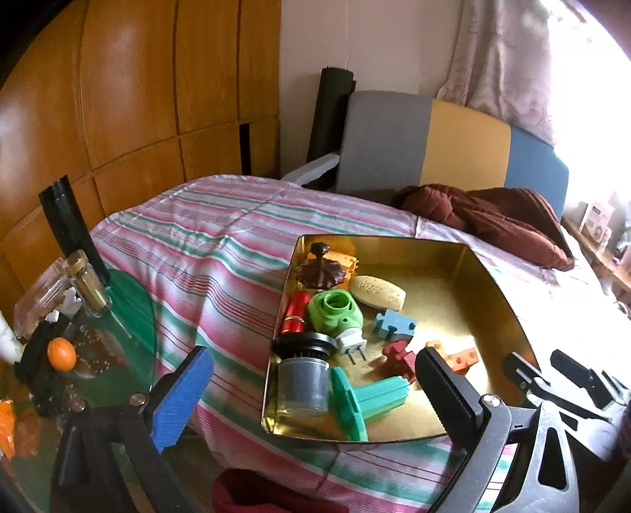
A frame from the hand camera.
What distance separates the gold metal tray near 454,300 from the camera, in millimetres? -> 317 millimetres.
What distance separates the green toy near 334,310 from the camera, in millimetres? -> 245 millimetres.
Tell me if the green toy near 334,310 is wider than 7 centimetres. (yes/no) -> No.
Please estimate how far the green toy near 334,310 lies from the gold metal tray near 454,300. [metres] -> 0.203 metres.
